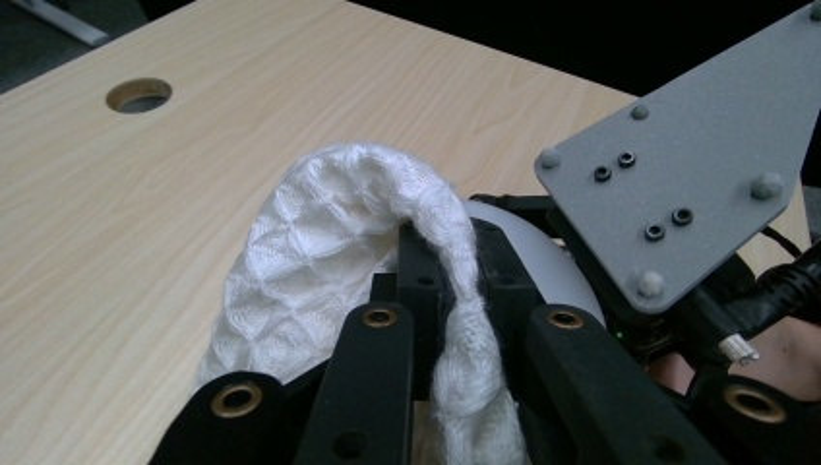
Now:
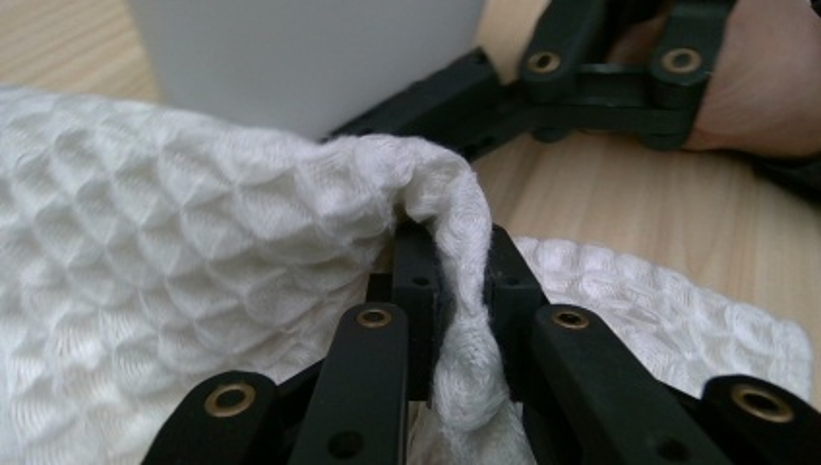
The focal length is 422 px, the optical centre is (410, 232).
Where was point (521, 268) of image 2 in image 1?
on the gripper
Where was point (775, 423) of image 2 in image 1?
on the gripper
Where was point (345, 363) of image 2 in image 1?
on the gripper
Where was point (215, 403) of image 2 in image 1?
on the gripper
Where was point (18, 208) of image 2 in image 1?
out of view
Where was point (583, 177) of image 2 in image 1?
hidden
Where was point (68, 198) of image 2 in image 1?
out of view
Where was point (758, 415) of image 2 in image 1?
on the gripper
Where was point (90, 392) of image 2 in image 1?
out of view
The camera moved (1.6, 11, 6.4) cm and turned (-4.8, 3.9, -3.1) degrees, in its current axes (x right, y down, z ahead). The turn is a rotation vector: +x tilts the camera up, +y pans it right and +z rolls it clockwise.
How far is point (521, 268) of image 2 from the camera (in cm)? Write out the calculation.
Match in image 1: it moves with the camera, so can't triangulate
Depth ≈ 8.2 cm
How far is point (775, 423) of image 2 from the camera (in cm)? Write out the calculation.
Match in image 1: it moves with the camera, so can't triangulate
Depth ≈ 5.2 cm
